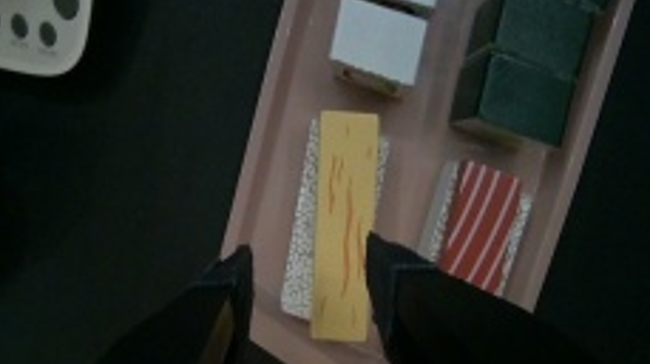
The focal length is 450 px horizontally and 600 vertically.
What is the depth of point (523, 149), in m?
0.215
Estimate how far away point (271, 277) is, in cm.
23.3
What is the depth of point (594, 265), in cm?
21.8
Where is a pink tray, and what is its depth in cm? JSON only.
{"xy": [288, 174], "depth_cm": 22.9}
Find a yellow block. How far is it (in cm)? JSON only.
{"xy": [342, 220], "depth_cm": 19.9}
